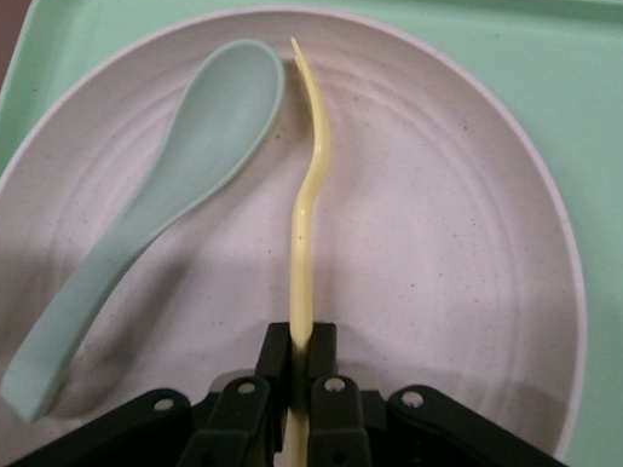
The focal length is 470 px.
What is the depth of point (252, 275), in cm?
16.9
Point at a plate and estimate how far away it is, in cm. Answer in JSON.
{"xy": [451, 251], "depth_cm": 16.1}
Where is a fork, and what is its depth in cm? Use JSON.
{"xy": [307, 190], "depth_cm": 16.6}
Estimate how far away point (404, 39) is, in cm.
15.6
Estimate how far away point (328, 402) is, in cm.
11.1
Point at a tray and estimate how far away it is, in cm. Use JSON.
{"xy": [621, 56], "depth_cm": 17.5}
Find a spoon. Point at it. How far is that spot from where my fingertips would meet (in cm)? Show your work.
Where the fingertips would meet: at (302, 349), depth ≈ 16.4 cm
Spoon: at (162, 226), depth ≈ 15.9 cm
Forward = object depth - fingertip depth = 15.9 - 16.4 = -0.5 cm
Right of the fingertips ≈ -4.7 cm
Down from the fingertips ≈ -4.3 cm
Straight-line distance = √(forward² + right² + down²) = √((-0.5)² + (-4.7)² + (-4.3)²) = 6.4 cm
